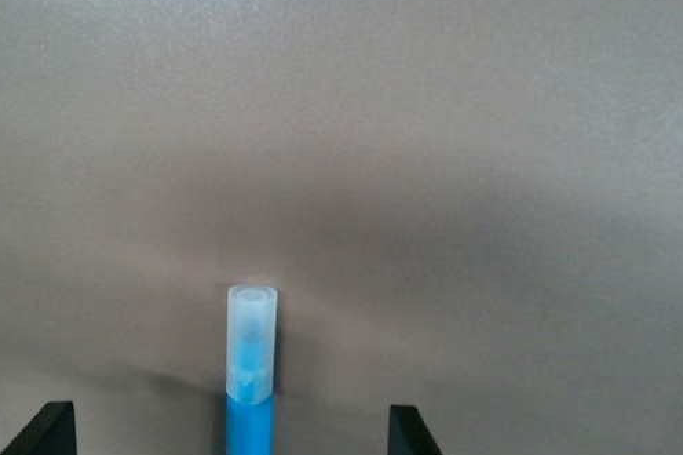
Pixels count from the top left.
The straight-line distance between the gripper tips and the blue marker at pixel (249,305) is 3.5 centimetres.
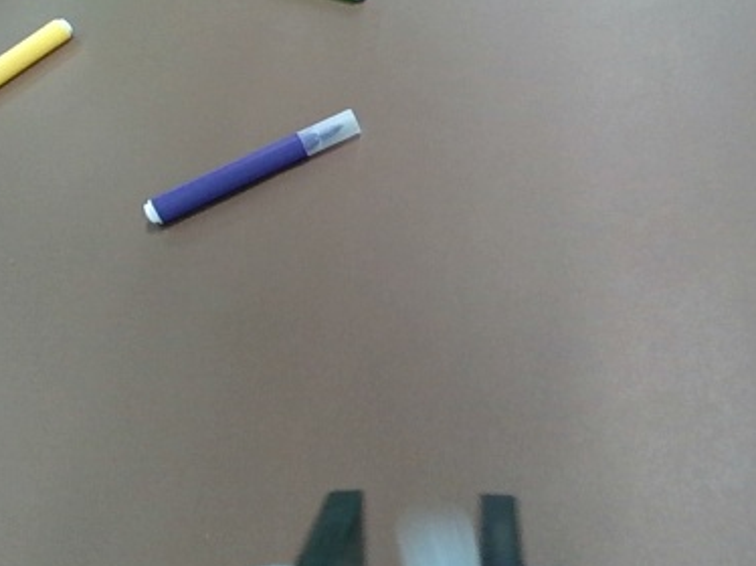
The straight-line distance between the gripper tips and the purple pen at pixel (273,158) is 33.2 centimetres.
